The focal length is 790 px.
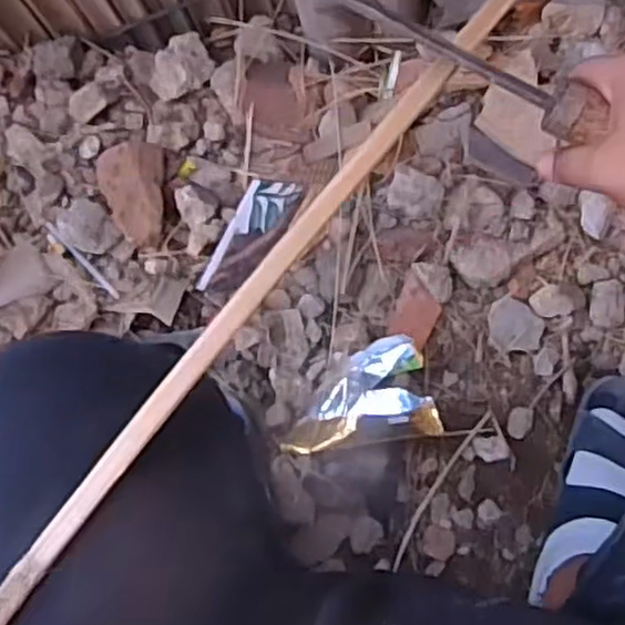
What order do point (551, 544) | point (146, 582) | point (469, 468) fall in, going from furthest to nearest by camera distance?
point (469, 468) → point (551, 544) → point (146, 582)

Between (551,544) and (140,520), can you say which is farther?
(551,544)

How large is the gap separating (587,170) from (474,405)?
417 millimetres

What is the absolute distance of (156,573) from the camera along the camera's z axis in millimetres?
396

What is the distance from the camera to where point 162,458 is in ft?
1.338

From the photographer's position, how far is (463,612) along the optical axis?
1.208ft

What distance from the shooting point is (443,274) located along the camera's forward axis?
0.769 m

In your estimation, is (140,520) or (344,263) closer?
(140,520)

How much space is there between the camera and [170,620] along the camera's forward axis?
15.49 inches

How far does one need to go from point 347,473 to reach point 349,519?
0.042m

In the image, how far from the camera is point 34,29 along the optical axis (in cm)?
80.6

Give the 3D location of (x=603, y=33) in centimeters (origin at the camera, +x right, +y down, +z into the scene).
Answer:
(28.8, -27.7, 74.8)

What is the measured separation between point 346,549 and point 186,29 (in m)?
0.544

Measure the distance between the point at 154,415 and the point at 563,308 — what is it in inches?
20.10

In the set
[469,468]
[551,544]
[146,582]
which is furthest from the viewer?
[469,468]

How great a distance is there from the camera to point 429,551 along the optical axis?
748 mm

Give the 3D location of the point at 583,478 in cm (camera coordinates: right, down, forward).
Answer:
(24.8, 15.2, 70.6)

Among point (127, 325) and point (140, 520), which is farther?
point (127, 325)

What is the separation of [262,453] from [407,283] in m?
0.217

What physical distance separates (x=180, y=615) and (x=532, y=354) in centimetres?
47.7

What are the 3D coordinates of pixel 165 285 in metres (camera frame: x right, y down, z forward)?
(-0.145, -0.028, 0.803)

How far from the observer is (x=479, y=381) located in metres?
0.770

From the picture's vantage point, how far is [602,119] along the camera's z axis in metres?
0.383
